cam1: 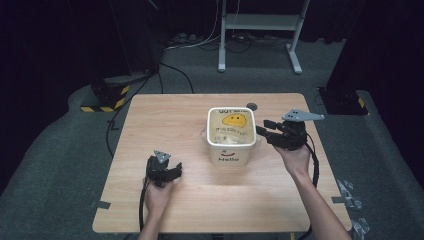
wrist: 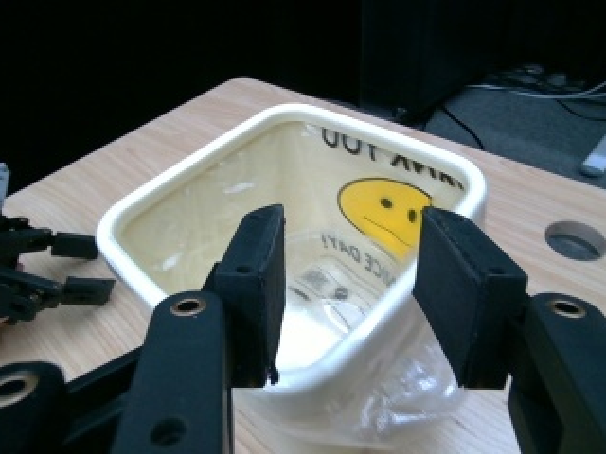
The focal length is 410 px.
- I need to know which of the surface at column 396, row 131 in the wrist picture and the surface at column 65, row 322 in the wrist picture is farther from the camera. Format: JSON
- {"value": "surface at column 396, row 131 in the wrist picture"}
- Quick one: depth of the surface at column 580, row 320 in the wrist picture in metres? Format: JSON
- {"value_m": 0.064}
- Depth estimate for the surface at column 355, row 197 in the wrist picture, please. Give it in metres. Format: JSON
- {"value_m": 0.281}
